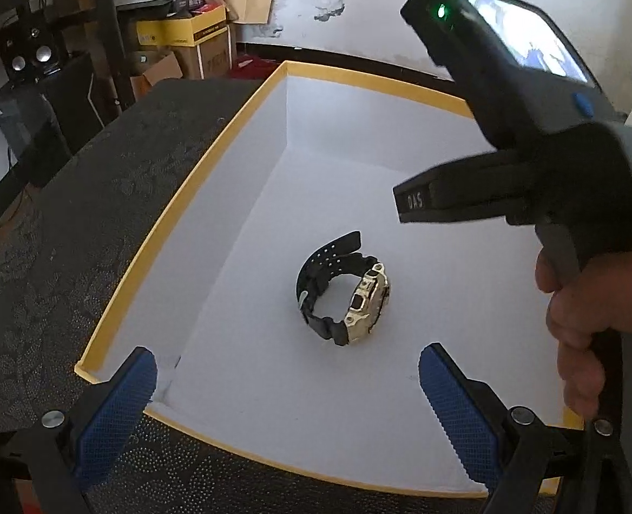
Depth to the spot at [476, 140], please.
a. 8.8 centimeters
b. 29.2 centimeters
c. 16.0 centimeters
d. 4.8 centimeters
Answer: b
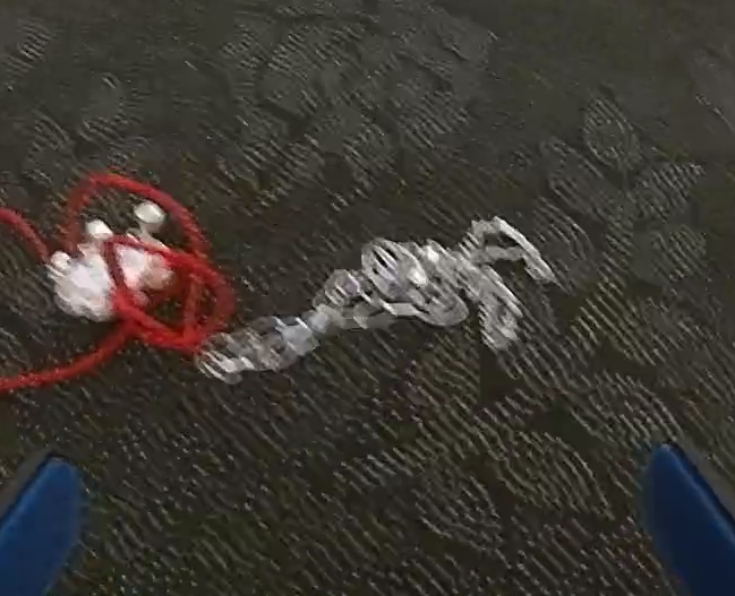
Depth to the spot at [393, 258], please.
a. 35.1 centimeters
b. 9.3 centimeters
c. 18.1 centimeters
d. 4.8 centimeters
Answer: c
